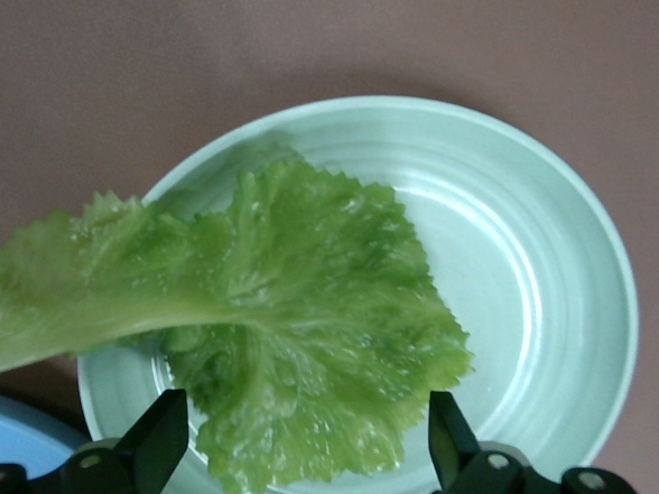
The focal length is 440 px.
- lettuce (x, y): (297, 306)
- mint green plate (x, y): (532, 261)
